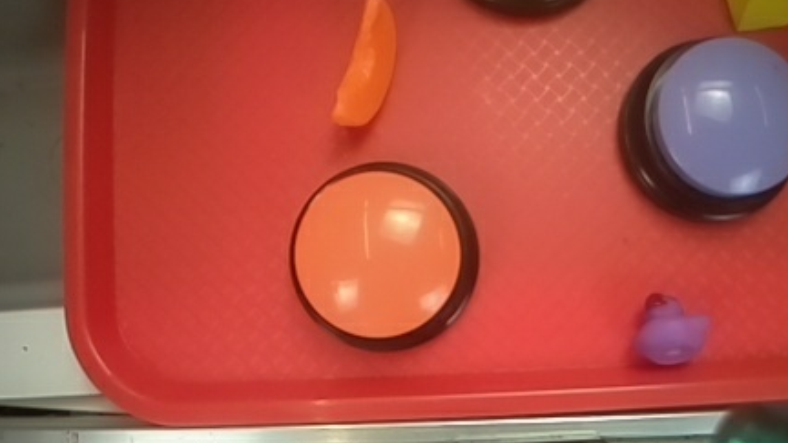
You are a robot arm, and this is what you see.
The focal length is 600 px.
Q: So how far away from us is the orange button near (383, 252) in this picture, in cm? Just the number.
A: 26.2
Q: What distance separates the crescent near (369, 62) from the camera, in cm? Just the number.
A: 27.5
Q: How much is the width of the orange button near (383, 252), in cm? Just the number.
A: 8.3
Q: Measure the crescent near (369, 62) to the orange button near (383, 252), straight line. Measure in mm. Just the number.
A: 90
